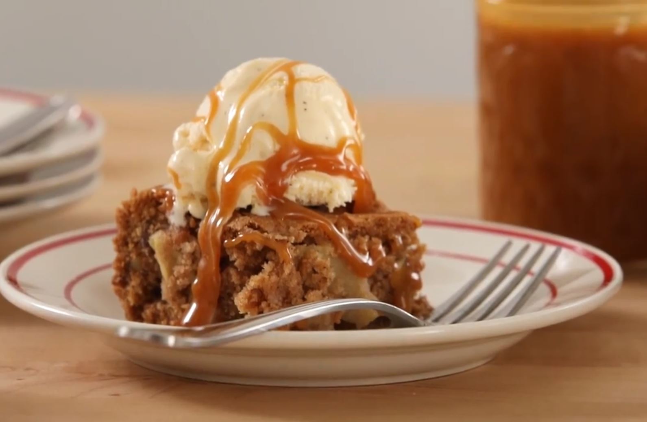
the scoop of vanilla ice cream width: 2.3 inches
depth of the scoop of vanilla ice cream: 19.4 inches
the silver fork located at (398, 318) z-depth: 18.8 inches
